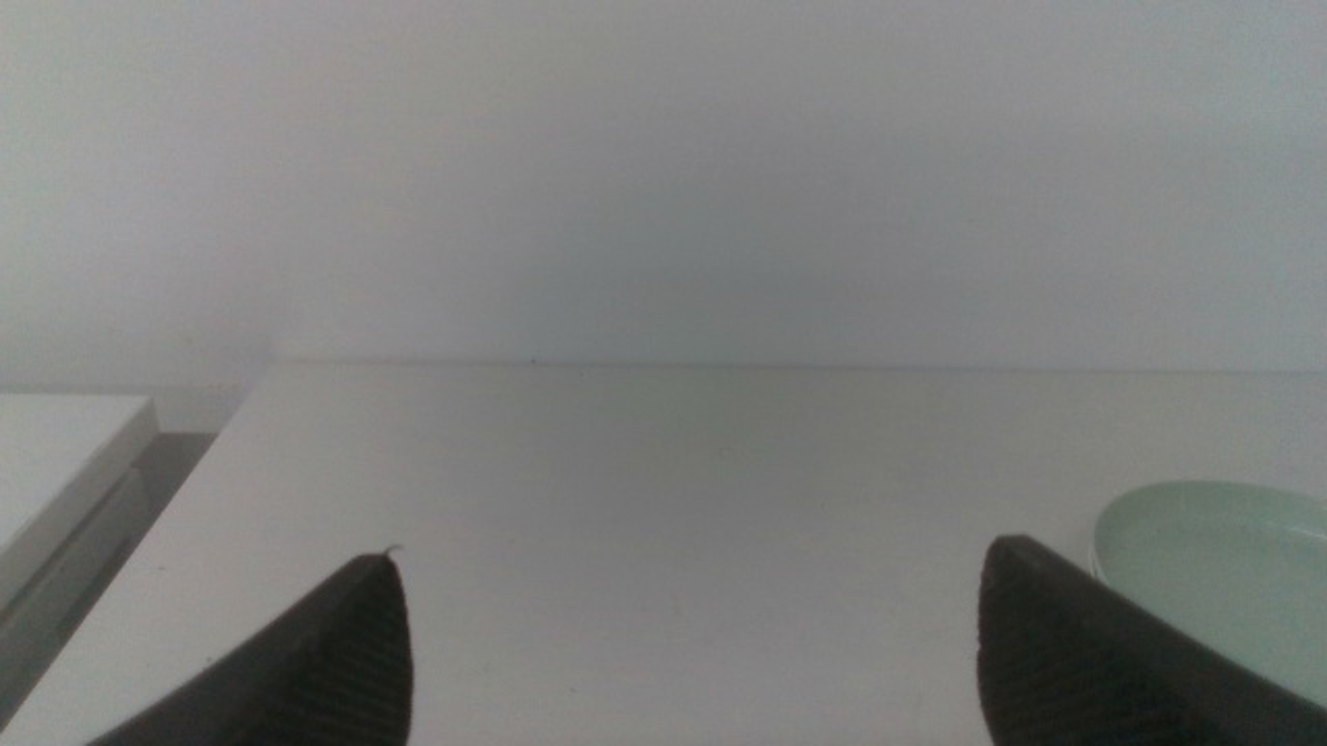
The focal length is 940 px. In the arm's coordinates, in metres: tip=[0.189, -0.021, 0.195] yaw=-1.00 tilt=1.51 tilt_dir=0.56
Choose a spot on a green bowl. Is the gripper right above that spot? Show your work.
Green bowl: pixel (1224, 591)
Where the gripper would land: below the image
Error right in the image ≈ 0.266 m
Error up in the image ≈ 0.246 m
Image right, in the arm's axes = (cos(yaw), sin(yaw)) = (cos(-1.00), sin(-1.00)) = (0.540, -0.841)
Image up, in the arm's axes = (-sin(yaw), cos(yaw)) = (0.841, 0.540)
Move = error right × image right + error up × image up = 0.266 × (0.540, -0.841) + 0.246 × (0.841, 0.540) = (0.351, -0.091) m
Goal = tip + move = (0.189, -0.021) + (0.351, -0.091) = (0.540, -0.112) m
Length of the move = √(0.351² + (-0.091)²) = 0.363 m
Lined up (within 0.02 m)? 0.363 ≥ 0.02, so no
